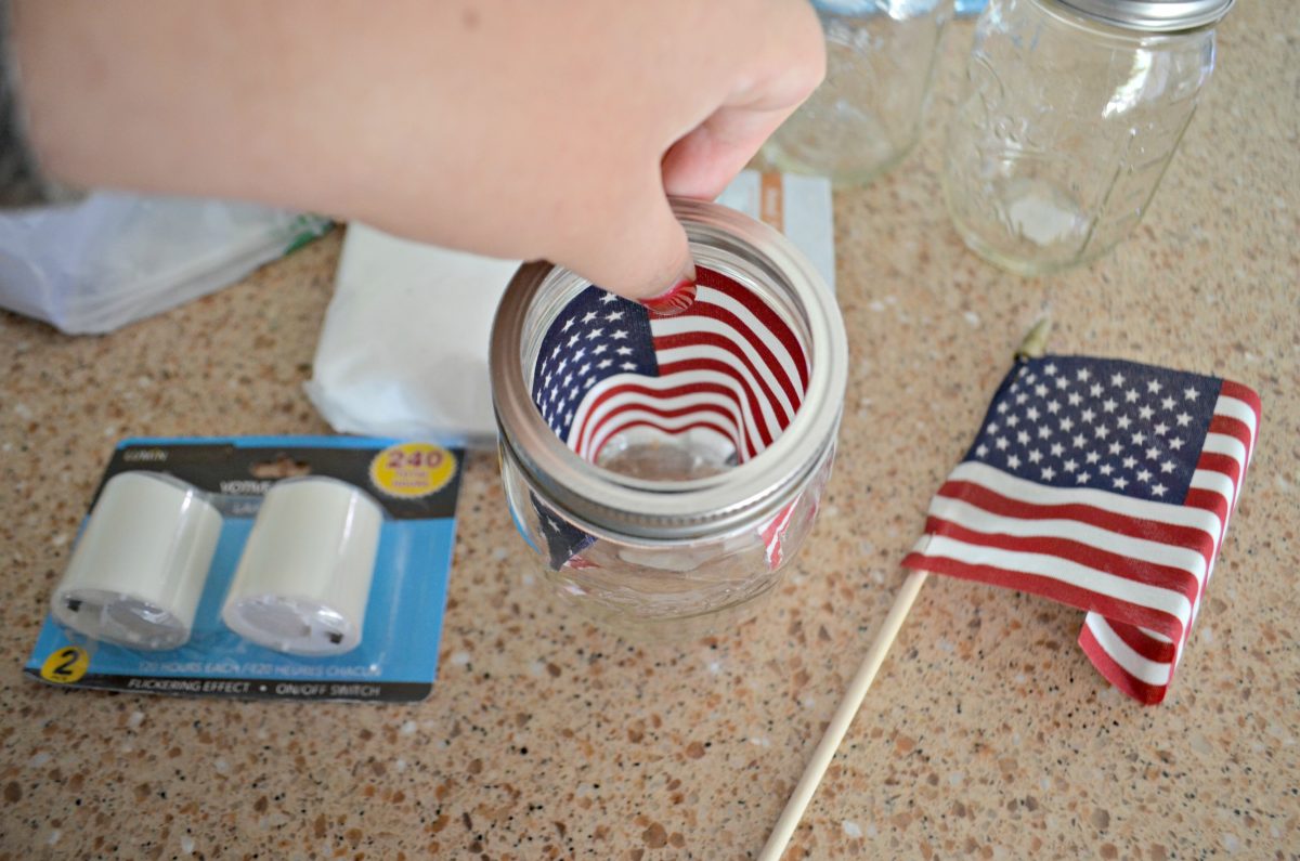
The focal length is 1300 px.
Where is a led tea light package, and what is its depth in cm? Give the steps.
Location: (258, 570)
Edge pixels: (51, 601), (453, 538)
Apparent size = √((453 - 51)² + (601 - 538)²) = 407 px
True size ≈ 11.2 cm
Depth = focal length · true size / apparent size = 1300 · 11.2 / 407 = 35.8 cm
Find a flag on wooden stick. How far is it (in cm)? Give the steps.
Location: (1101, 500)
Edge pixels: (1034, 592), (1192, 374)
Apparent size = √((1192 - 1034)² + (592 - 374)²) = 269 px
True size ≈ 7.6 cm
Depth = focal length · true size / apparent size = 1300 · 7.6 / 269 = 36.7 cm
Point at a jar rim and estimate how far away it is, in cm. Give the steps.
Location: (702, 493)
Edge pixels: (531, 480), (840, 316)
Apparent size = √((840 - 531)² + (480 - 316)²) = 350 px
True size ≈ 7.8 cm
Depth = focal length · true size / apparent size = 1300 · 7.8 / 350 = 29.0 cm
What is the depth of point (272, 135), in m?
0.223
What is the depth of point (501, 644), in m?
0.365
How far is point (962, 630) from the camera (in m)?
0.366
